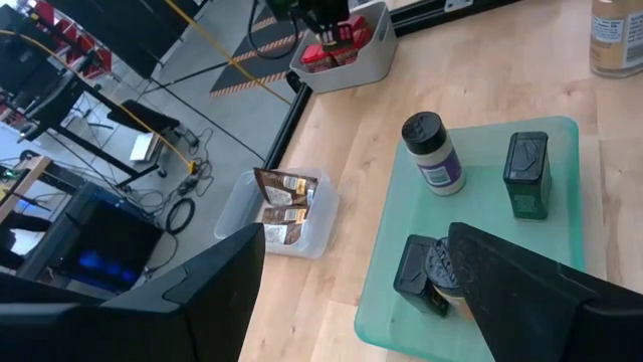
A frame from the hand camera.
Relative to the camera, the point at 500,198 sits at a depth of 379 mm.
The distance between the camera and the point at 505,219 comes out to 363 mm.
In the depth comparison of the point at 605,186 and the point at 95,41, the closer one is the point at 605,186.
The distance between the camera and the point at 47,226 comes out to 2298 mm.
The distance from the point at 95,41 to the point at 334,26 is 5359 mm.
